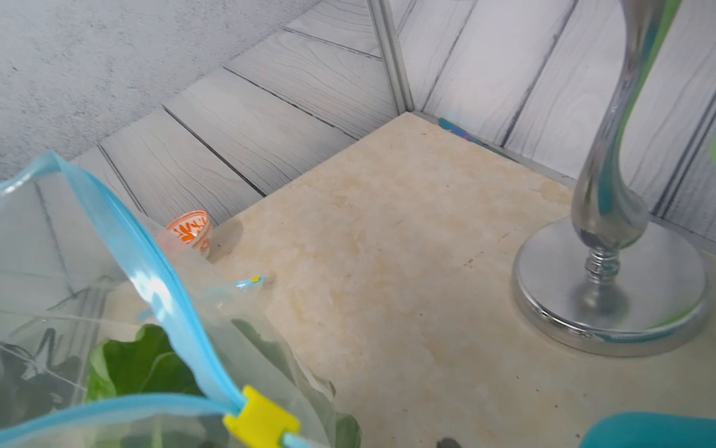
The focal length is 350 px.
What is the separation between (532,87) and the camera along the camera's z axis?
1.477ft

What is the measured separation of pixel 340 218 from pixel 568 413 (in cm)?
35.6

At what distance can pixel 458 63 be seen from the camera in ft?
1.801

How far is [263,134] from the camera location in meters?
0.676

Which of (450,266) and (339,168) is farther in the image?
(339,168)

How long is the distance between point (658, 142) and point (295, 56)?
0.528 meters

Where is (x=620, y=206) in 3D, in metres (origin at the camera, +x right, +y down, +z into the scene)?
(0.183, -0.011, 0.267)

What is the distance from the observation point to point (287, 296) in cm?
46.3

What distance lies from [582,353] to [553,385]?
0.036 m

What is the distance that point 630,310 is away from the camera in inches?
11.66

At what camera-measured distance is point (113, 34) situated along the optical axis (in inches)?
20.95

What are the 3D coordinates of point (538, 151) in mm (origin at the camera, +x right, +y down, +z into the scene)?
(228, -84, 478)

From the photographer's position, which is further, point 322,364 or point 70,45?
point 70,45

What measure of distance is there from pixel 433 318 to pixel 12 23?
681mm

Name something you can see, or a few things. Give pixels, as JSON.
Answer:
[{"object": "yellow slider", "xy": [261, 425]}]

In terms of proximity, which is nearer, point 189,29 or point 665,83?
point 665,83

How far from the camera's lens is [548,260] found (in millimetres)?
351

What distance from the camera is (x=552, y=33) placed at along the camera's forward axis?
0.403 meters
